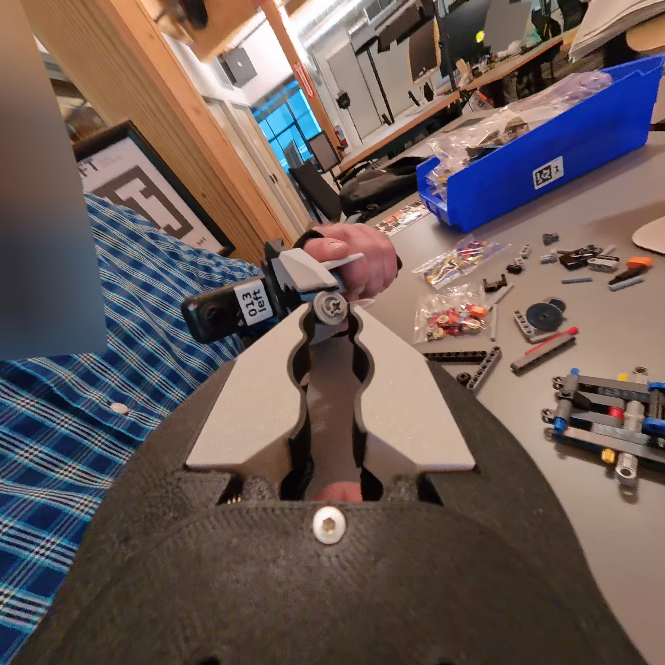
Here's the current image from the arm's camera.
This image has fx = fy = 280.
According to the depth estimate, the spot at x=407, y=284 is 46cm from the camera.
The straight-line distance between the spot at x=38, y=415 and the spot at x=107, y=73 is 79cm.
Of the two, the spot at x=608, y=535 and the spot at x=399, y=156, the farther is the spot at x=399, y=156.
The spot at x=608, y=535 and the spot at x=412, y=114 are 267cm apart.
